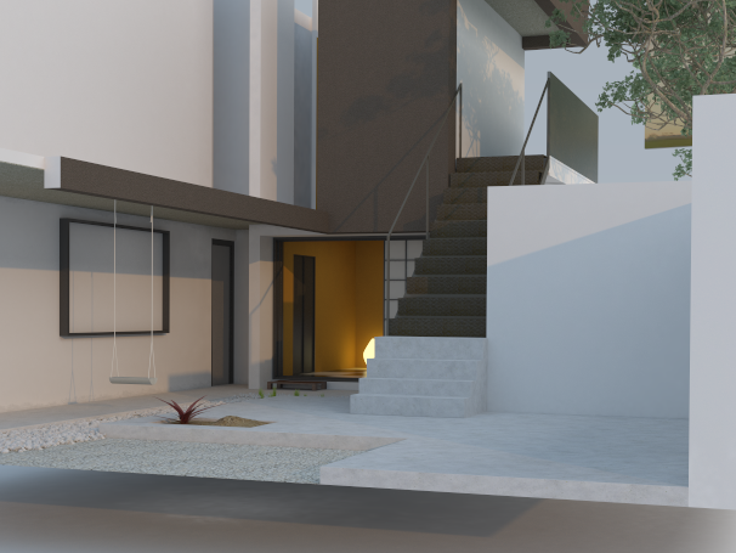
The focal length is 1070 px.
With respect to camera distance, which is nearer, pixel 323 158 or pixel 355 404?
pixel 355 404

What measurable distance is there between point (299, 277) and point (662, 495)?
996 cm

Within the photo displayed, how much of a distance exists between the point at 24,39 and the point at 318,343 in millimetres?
6301

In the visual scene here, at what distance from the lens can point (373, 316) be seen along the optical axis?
17.2 metres

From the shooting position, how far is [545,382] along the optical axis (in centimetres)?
1040

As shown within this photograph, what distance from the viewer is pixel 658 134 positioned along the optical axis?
952 inches

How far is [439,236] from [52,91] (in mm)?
4465

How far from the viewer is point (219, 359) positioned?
15.2 meters

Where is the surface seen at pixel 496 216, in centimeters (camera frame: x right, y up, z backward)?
(128, 59, -1065)

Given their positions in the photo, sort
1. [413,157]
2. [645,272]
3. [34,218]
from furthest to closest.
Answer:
[413,157] → [34,218] → [645,272]

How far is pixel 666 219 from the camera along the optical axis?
32.8 feet

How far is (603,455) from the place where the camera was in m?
7.35

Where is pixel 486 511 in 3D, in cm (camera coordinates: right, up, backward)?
(104, -206, -929)

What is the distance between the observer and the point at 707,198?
600cm

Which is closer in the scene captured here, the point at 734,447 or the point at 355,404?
the point at 734,447

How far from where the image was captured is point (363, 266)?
681 inches

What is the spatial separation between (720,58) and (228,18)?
7.53 metres

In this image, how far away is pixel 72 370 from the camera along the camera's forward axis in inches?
480

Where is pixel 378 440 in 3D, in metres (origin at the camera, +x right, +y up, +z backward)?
(0.08, -1.30, -8.49)

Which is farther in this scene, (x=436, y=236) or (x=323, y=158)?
(x=323, y=158)

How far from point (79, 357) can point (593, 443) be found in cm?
654

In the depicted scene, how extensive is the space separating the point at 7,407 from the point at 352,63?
582 cm

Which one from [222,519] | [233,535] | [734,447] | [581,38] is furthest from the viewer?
[581,38]
